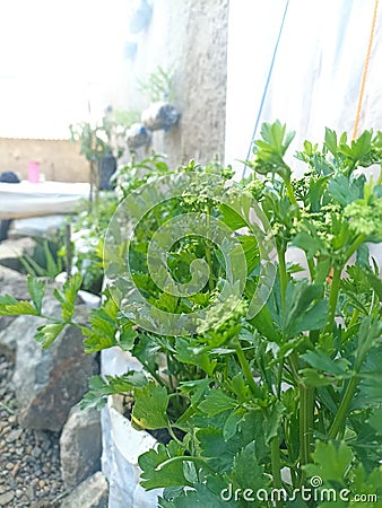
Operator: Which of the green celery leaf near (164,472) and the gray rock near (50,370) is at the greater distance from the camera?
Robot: The gray rock, it's more distant.
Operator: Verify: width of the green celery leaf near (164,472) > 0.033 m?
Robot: yes
